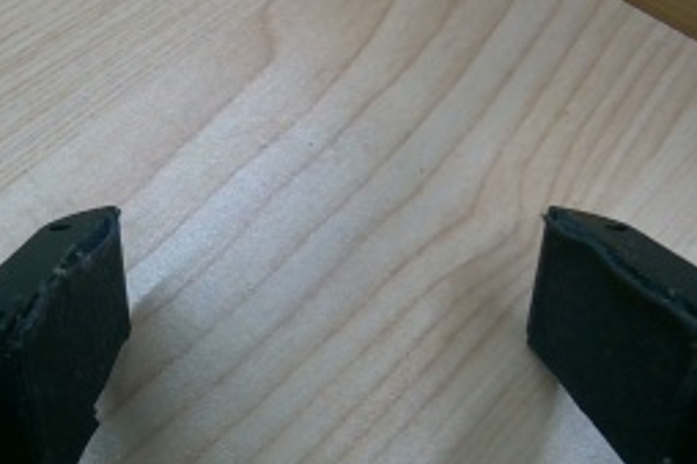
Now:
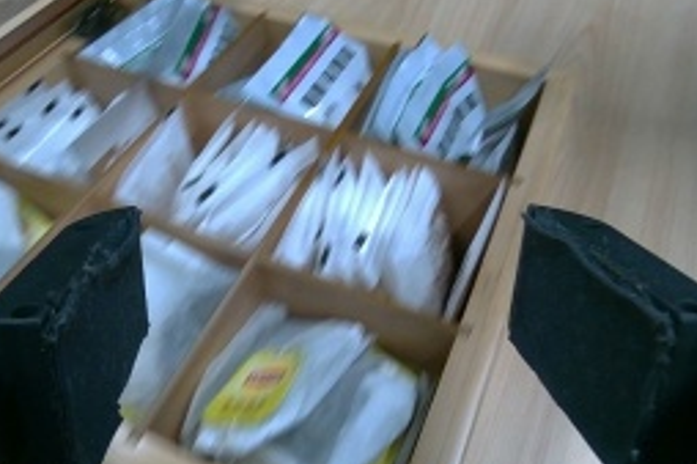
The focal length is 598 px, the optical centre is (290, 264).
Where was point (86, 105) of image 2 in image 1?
out of view
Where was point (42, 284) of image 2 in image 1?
on the gripper
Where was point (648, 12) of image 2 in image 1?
out of view
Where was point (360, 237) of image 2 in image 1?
out of view
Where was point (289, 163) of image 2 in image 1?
out of view
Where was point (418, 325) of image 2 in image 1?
out of view
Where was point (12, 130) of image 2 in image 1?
out of view
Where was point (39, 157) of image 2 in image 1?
out of view
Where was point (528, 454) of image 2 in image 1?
out of view
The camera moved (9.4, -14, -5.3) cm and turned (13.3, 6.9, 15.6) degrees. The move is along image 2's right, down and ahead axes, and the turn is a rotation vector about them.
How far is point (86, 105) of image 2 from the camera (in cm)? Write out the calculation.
Match in image 1: out of view, so can't triangulate
Depth by eye ≈ 27.5 cm
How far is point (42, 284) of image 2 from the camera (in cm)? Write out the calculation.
Match in image 1: it moves with the camera, so can't triangulate
Depth by eye ≈ 7.8 cm
